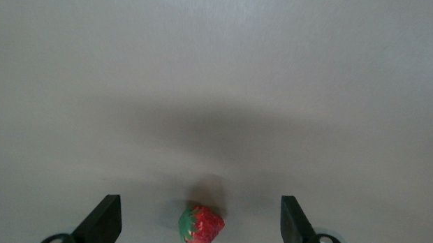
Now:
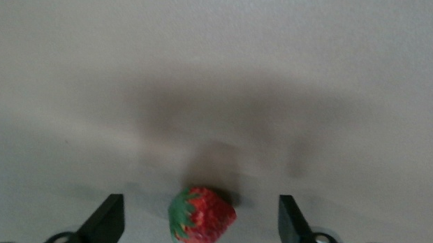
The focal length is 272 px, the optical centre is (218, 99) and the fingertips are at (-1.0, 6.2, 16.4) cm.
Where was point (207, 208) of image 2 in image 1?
[204, 219]
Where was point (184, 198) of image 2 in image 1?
[189, 214]
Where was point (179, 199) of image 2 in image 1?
[186, 214]
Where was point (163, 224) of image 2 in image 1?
[172, 233]
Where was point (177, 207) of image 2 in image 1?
[185, 220]
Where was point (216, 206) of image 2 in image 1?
[210, 217]
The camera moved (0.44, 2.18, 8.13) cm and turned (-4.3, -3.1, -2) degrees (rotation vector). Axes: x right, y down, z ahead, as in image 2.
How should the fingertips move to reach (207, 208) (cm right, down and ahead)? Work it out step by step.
Same point in image 1: (204, 219)
Lens distortion: small, but there's too little parallax to triangulate reliably
Depth ≈ 14.3 cm
Right of the camera = (x - centre x) × depth / focal length = (207 - 218) × 14.3 / 272 = -0.6 cm
Down from the camera = (y - centre y) × depth / focal length = (208 - 99) × 14.3 / 272 = 5.7 cm
From the fingertips = (right, down, depth) - fingertips = (-0.6, 5.7, 14.3) - (-1.0, 6.2, 16.4) = (0.4, -0.5, -2.1) cm
Between the fingers? yes
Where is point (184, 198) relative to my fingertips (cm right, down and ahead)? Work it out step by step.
Same point in image 1: (189, 214)
Lens distortion: small
Without the rotation = (189, 214) rotated by (4.3, 3.1, 2) degrees = (201, 189)
Disparity in x = 201 - 184 = 17 px
Pixels from centre = 201 - 218 = -17 px
Depth = (focal length × move right - pixels from centre × move ahead) / disparity = (272 × 0.44 - (-17) × 8.13) / 17 = (119.68 - (-138.21)) / 17 = 257.89 / 17 = 15.2 cm
Right of the camera = (x - centre x) × depth / focal length = (184 - 218) × 15.2 / 272 = -1.9 cm
Down from the camera = (y - centre y) × depth / focal length = (198 - 99) × 15.2 / 272 = 5.5 cm
From the fingertips = (right, down, depth) - fingertips = (-1.9, 5.5, 15.2) - (-1.0, 6.2, 16.4) = (-0.9, -0.7, -1.2) cm
Between the fingers? yes
